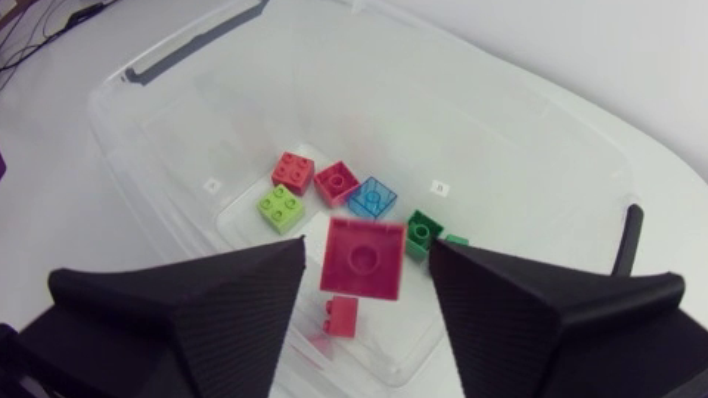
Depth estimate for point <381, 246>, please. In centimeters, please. about 15.9 centimeters
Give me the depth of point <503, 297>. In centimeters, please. about 6.8 centimeters
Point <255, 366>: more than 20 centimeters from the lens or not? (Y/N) N
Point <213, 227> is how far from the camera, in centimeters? about 30.2 centimeters
